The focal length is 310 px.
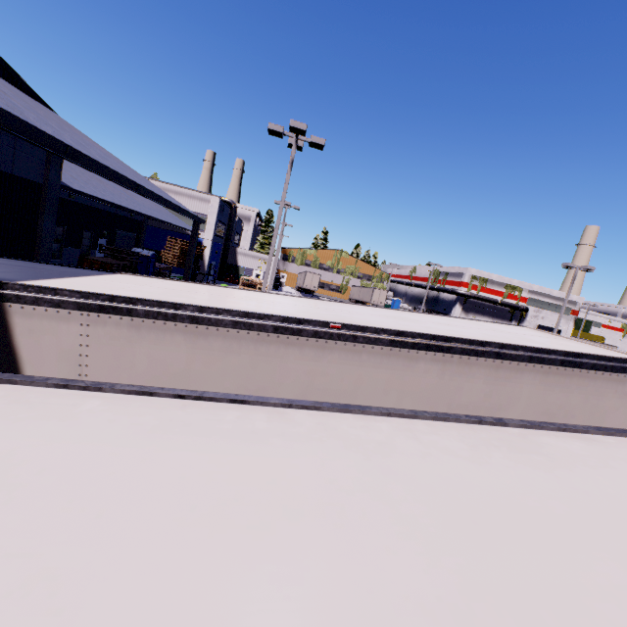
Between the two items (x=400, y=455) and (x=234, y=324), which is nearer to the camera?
(x=400, y=455)

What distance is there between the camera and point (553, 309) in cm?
5591

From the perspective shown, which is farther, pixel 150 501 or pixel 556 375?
pixel 556 375

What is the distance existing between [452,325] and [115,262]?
23.2 metres

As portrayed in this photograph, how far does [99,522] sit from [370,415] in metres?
1.11

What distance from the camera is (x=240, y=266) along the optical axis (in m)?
45.8

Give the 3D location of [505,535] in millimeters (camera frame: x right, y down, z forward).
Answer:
(549, 636, 898)

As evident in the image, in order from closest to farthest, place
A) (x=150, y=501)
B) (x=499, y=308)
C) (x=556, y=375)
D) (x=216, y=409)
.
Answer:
(x=150, y=501) < (x=216, y=409) < (x=556, y=375) < (x=499, y=308)

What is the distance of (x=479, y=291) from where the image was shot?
53625 millimetres

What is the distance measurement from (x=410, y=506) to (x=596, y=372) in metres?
5.02

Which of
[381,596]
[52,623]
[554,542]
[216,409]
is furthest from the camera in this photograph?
[216,409]

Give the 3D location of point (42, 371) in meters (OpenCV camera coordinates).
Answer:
(-3.11, 0.67, 3.60)

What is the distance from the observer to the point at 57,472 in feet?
2.92

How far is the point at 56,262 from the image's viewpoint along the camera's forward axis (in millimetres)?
22812

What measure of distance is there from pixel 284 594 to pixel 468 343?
409 centimetres

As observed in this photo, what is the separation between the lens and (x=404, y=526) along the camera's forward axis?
876mm

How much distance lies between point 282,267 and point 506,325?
61.5m

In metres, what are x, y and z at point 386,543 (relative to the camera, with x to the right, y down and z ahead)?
(0.19, 0.60, 0.81)

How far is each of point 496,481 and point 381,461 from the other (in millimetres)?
421

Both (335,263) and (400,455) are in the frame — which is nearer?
(400,455)

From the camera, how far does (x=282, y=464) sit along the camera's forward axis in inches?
42.0

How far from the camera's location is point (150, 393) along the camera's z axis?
140cm

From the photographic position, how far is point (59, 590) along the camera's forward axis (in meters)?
0.60
